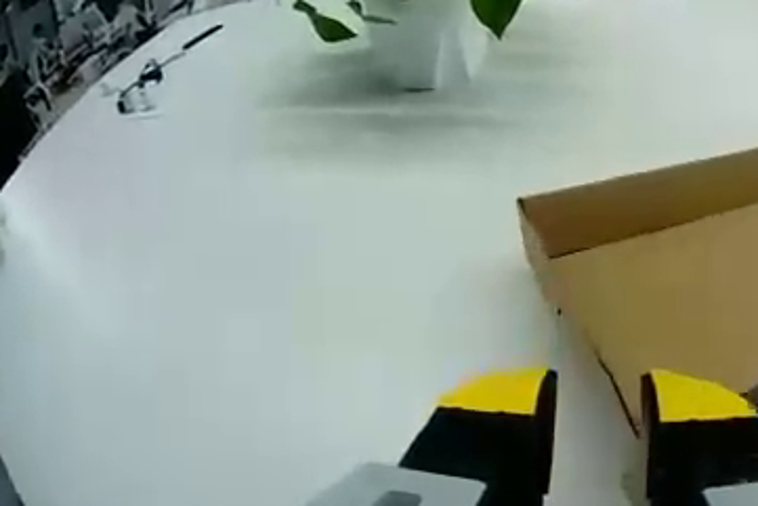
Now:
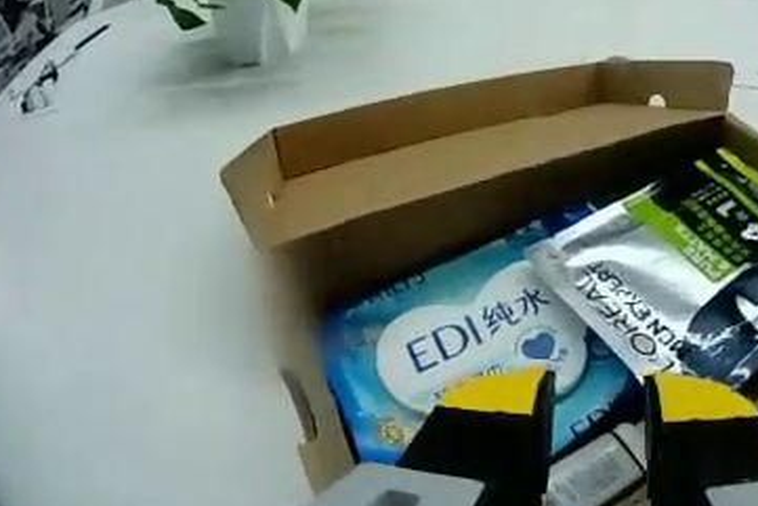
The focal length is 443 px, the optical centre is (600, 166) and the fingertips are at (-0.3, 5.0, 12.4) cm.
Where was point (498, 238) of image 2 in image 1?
out of view
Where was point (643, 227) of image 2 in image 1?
out of view
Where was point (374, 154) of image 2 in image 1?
[644, 234]
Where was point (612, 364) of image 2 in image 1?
out of view
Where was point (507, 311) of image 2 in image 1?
out of view
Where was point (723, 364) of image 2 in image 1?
out of view
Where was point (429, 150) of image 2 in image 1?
[705, 232]
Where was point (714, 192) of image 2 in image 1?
out of view
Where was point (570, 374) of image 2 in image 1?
out of view
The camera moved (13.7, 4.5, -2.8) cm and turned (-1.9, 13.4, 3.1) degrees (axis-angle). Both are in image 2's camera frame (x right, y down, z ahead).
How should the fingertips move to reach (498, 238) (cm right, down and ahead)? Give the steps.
Match in image 1: out of view, so can't triangulate
Depth ≈ 23.6 cm
Right of the camera ≈ -5.6 cm
Down from the camera ≈ 3.9 cm
From the fingertips = (right, down, depth) - fingertips = (-5.6, 3.9, 23.6) - (-0.3, 5.0, 12.4) = (-5.3, -1.1, 11.2) cm
Would closing now pinch that exact spot? no
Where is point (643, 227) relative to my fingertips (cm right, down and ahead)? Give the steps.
Match in image 1: out of view, so can't triangulate
Depth ≈ 23.4 cm
Right of the camera = (x - centre x) · depth / focal length = (643 - 600) · 23.4 / 443 = 2.3 cm
Down from the camera = (y - centre y) · depth / focal length = (227 - 166) · 23.4 / 443 = 3.2 cm
From the fingertips = (right, down, depth) - fingertips = (2.3, 3.2, 23.4) - (-0.3, 5.0, 12.4) = (2.6, -1.8, 11.0) cm
Would closing now pinch that exact spot? no
